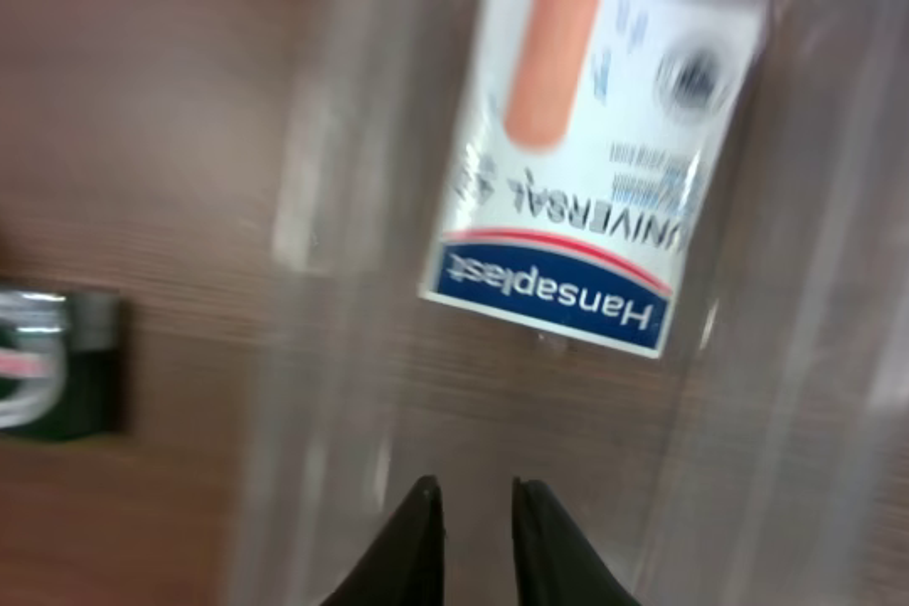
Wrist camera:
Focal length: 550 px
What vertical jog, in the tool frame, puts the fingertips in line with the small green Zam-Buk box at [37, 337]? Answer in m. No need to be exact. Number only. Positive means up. -0.03
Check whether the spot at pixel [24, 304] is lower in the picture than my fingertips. no
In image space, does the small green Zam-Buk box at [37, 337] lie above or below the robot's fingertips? above
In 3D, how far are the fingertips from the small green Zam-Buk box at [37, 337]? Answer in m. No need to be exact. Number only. 0.21
